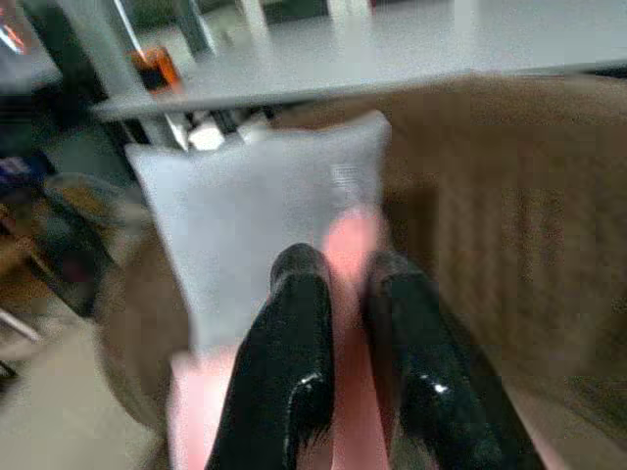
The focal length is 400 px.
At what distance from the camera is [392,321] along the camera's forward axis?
6.7 cm

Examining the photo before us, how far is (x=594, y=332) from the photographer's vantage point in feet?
1.352

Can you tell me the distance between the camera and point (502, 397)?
0.200 ft

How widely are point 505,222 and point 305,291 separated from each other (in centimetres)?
43.9

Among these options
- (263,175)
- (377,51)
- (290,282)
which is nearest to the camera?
(290,282)

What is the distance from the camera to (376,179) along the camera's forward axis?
16.10 inches

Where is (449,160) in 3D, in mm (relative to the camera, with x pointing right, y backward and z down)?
(163, -472, -86)

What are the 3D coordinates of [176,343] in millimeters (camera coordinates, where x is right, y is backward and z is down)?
(-170, -489, 138)

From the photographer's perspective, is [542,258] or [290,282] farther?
[542,258]

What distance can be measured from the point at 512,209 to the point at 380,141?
0.173 metres

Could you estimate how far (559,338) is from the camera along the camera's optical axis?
43.8 cm

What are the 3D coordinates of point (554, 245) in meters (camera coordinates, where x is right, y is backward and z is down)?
(0.260, -0.425, 0.014)

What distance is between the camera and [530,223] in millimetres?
436

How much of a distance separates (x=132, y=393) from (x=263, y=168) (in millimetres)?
336

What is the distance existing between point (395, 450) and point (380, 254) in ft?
0.128

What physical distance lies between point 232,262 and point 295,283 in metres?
0.336

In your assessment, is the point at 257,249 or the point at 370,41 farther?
the point at 370,41

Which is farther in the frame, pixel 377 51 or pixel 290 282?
pixel 377 51

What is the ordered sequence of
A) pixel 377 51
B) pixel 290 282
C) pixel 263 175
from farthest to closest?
pixel 377 51 → pixel 263 175 → pixel 290 282

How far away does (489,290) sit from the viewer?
471 mm

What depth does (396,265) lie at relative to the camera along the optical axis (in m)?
0.081

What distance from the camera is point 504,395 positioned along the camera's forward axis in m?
0.061

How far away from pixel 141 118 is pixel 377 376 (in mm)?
958
